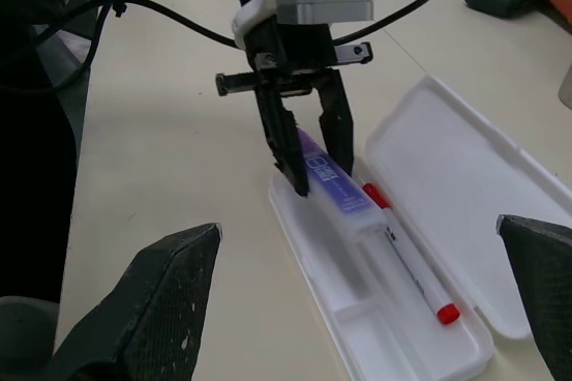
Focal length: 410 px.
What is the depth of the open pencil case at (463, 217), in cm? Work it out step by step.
Actual size ≈ 17.2 cm
Opposite edges: (320, 312), (541, 166)
Size in the image = √((541 − 320)² + (312 − 166)²) = 265 px
Distance = focal length × actual size / size in the image = 410 × 17.2 / 265 = 26.6 cm
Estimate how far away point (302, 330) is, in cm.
27.0
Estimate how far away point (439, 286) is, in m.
0.277
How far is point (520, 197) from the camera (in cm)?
26.1
